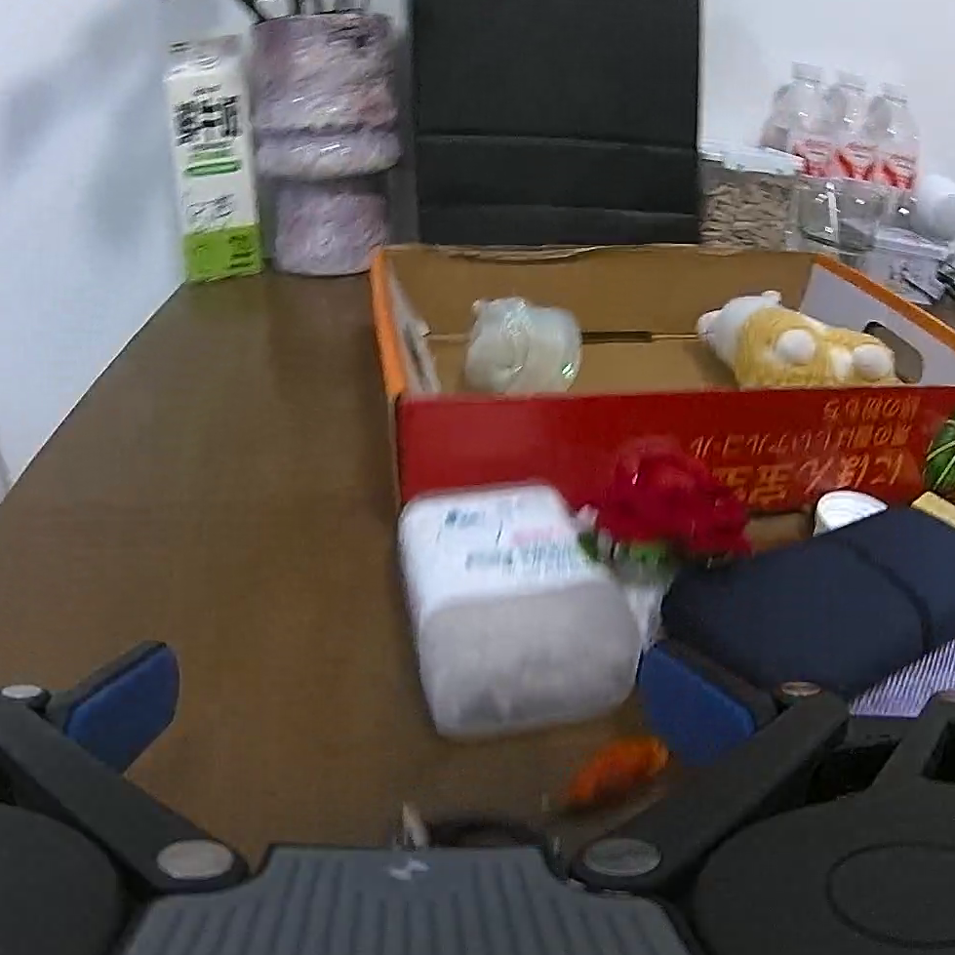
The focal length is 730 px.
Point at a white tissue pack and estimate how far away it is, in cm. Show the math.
Location: (505, 604)
Endpoints: (411, 624), (623, 589)
Size in pixels = √((623 - 411)² + (624 - 589)²) = 215 px
Actual size ≈ 6.6 cm
Depth = focal length · actual size / size in pixels = 730 · 6.6 / 215 = 22.4 cm
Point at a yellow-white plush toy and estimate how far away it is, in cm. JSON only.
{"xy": [793, 343], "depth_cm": 35.7}
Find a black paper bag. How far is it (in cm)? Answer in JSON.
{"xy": [553, 87], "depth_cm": 55.2}
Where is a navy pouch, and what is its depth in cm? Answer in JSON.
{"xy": [837, 600], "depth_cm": 19.6}
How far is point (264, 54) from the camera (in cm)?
54.2
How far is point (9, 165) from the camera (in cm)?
68.3
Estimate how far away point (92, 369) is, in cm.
81.3
